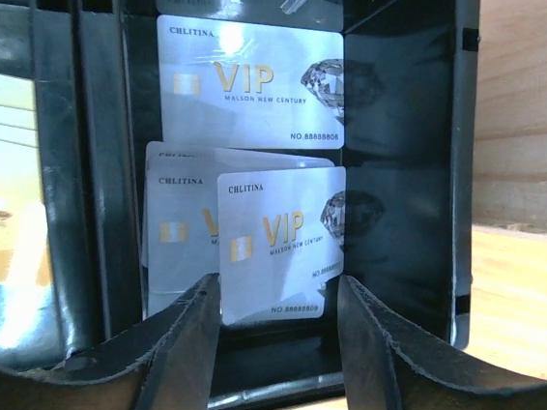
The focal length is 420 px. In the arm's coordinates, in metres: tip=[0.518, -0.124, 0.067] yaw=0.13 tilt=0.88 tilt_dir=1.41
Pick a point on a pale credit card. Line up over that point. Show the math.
Pale credit card: pixel (281, 206)
Where the gripper would land: (250, 269)
Error right in the picture ≈ 0.015 m
Error up in the picture ≈ 0.027 m
Picture right, in the arm's axes = (cos(yaw), sin(yaw)) = (cos(0.13), sin(0.13)) = (0.992, 0.130)
Picture up, in the arm's axes = (-sin(yaw), cos(yaw)) = (-0.130, 0.992)
Move = error right * picture right + error up * picture up = 0.015 * (0.992, 0.130) + 0.027 * (-0.130, 0.992) = (0.011, 0.029) m
Target = tip + move = (0.518, -0.124) + (0.011, 0.029) = (0.529, -0.095) m
Length of the move = sqrt(0.011^2 + 0.029^2) = 0.031 m
Lined up already (within 0.02 m)? 0.031 >= 0.02, so no
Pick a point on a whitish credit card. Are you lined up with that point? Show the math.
Whitish credit card: pixel (249, 74)
Where the gripper would land: (250, 269)
Error right in the picture ≈ -0.001 m
Error up in the picture ≈ 0.085 m
Picture right, in the arm's axes = (cos(yaw), sin(yaw)) = (cos(0.13), sin(0.13)) = (0.992, 0.130)
Picture up, in the arm's axes = (-sin(yaw), cos(yaw)) = (-0.130, 0.992)
Move = error right * picture right + error up * picture up = -0.001 * (0.992, 0.130) + 0.085 * (-0.130, 0.992) = (-0.012, 0.084) m
Target = tip + move = (0.518, -0.124) + (-0.012, 0.084) = (0.506, -0.040) m
Length of the move = sqrt((-0.012)^2 + 0.084^2) = 0.085 m
Lined up (within 0.02 m)? 0.085 >= 0.02, so no
